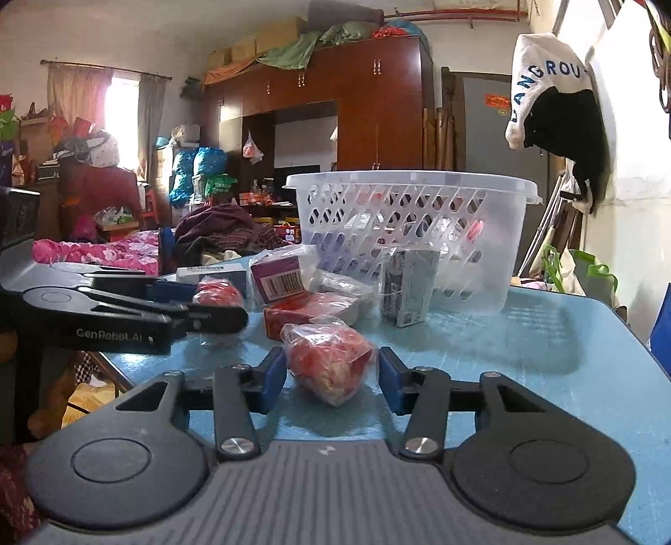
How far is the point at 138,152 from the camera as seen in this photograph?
301.5 centimetres

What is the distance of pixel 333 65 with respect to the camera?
242.7 cm

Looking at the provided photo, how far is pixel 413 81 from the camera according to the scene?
2.170 metres

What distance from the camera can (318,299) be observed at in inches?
9.16

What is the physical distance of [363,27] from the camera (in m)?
2.210

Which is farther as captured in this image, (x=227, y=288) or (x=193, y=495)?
(x=227, y=288)

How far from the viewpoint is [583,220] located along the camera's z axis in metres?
1.158

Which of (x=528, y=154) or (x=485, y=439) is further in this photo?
(x=528, y=154)

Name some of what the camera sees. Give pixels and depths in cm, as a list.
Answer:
- red wrapped ball (329,363): 12.2 cm

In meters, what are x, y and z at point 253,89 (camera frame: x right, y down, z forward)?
(-0.856, -2.075, 2.902)

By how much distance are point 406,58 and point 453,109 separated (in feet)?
2.244

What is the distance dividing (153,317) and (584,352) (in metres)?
0.301

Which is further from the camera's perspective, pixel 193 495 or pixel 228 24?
pixel 228 24

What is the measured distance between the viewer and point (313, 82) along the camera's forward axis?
2.570 m

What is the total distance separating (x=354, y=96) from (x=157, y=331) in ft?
9.303

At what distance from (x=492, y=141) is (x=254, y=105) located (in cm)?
242.2

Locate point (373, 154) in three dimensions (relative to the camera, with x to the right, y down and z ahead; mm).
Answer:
(353, -1060, 2489)

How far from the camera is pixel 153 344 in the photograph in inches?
5.16
